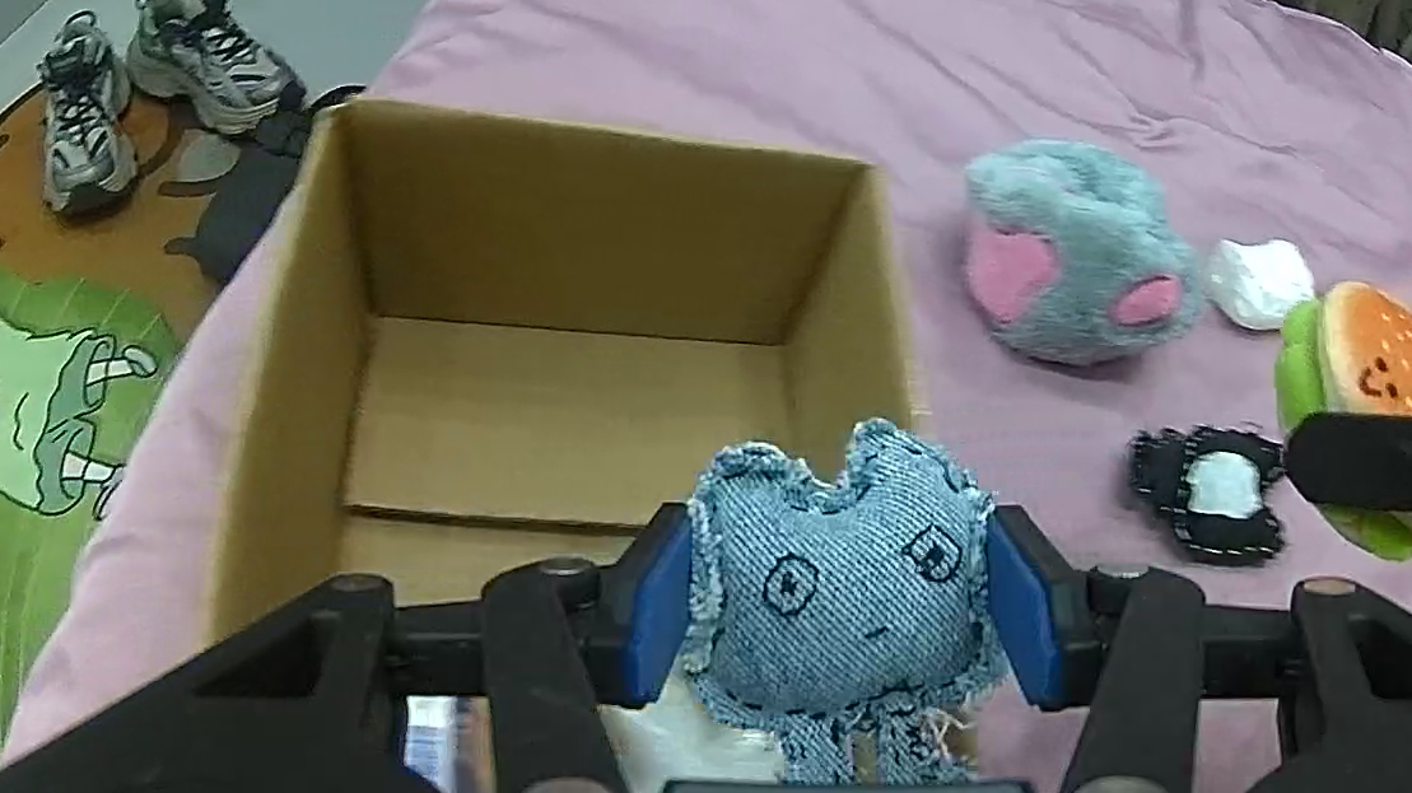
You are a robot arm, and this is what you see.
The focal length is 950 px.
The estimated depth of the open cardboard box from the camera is 28.2 centimeters.
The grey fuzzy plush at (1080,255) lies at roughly 32.8 centimeters from the camera.
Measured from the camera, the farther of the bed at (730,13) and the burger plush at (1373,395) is the bed.
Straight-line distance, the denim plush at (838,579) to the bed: 35.8 centimeters.
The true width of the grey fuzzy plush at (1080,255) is 8.9 centimeters.
